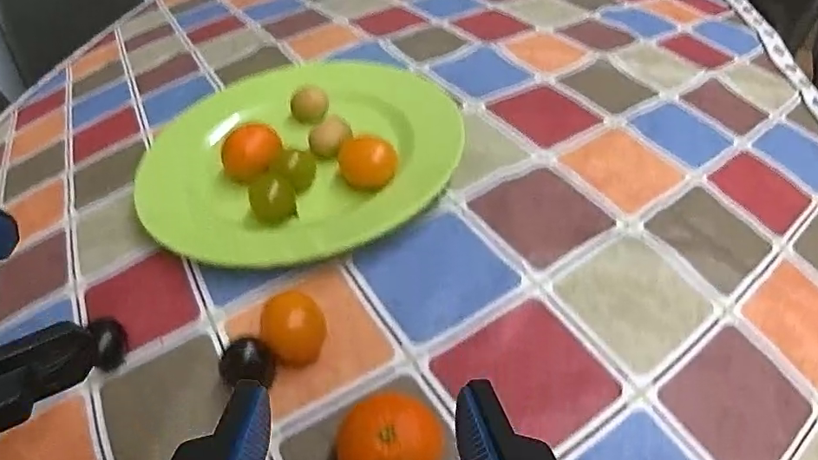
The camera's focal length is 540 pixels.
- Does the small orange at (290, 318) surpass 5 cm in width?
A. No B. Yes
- A
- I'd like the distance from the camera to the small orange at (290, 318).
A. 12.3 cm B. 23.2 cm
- B
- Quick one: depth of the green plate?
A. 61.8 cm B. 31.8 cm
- B
